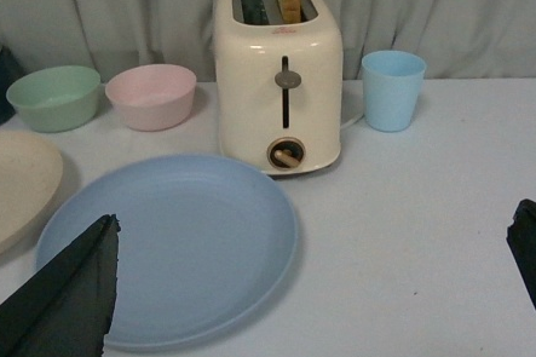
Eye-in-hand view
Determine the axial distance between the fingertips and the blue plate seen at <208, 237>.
25.2 cm
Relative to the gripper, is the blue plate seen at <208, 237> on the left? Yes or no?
yes
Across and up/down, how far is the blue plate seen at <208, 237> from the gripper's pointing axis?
left by 5.3 cm; down by 25.7 cm
